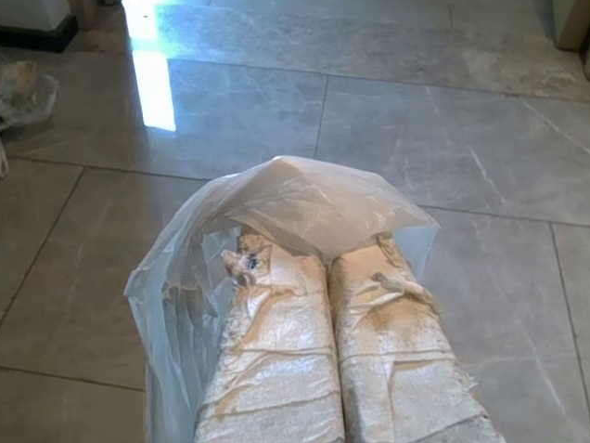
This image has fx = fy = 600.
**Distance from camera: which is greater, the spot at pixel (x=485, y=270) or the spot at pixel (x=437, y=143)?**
the spot at pixel (x=437, y=143)

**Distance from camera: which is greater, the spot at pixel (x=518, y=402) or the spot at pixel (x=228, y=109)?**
the spot at pixel (x=228, y=109)

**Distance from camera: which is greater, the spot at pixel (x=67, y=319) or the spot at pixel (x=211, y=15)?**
the spot at pixel (x=211, y=15)

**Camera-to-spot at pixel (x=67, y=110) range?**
119.3 centimetres

